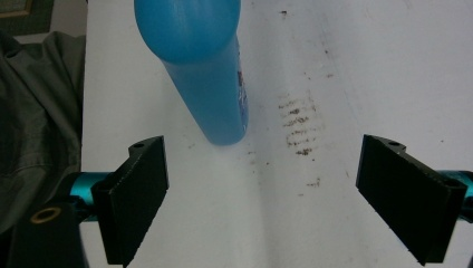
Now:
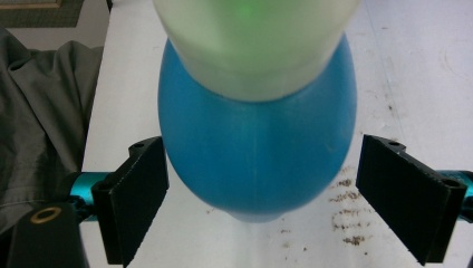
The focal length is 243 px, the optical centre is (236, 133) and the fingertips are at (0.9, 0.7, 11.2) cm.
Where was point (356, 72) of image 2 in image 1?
[298, 27]
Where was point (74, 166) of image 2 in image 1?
[74, 134]
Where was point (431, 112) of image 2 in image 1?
[357, 51]
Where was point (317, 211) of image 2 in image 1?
[274, 135]
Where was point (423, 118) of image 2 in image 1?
[351, 57]
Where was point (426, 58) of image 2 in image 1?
[352, 10]
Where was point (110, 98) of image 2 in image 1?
[99, 72]
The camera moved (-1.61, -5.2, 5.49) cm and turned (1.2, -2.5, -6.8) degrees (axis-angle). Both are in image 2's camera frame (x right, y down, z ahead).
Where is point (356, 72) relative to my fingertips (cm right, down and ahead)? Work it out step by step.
Match in image 1: (298, 27)
Lens distortion: small
With the camera's turn undone = (298, 27) rotated by (-1.2, 2.5, 6.8) degrees = (321, 40)
Parallax in x = 321 − 356 = -35 px
Pixels from centre = 321 − 236 = 85 px
Depth = (focal length × move right − pixels from centre × move ahead) / parallax = (243 × (-1.61) − 85 × 5.49) / (-35) = (-391.23 − 466.65) / (-35) = -857.88 / (-35) = 24.5 cm
Right of the camera ≈ 12.2 cm
Down from the camera ≈ -6.3 cm
Offset = (right, down, depth) − fingertips = (12.2, -6.3, 24.5) − (0.9, 0.7, 11.2) = (11.3, -7.0, 13.3) cm
Would closing now pinch that exact spot? no
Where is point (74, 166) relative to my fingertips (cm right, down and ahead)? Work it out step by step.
Match in image 1: (74, 134)
Lens distortion: small
With the camera's turn undone = (74, 134) rotated by (-1.2, 2.5, 6.8) degrees = (90, 121)
Parallax in y = 121 − 166 = -45 px
Pixels from centre = 121 − 133 = -12 px
Depth = (focal length × move down − pixels from centre × move ahead) / parallax = (243 × (-5.2) − (-12) × 5.49) / (-45) = (-1263.6 − (-65.88)) / (-45) = -1197.72 / (-45) = 26.6 cm
Right of the camera ≈ -17.9 cm
Down from the camera ≈ 3.6 cm
Offset = (right, down, depth) − fingertips = (-17.9, 3.6, 26.6) − (0.9, 0.7, 11.2) = (-18.8, 2.9, 15.4) cm
Would closing now pinch that exact spot? no
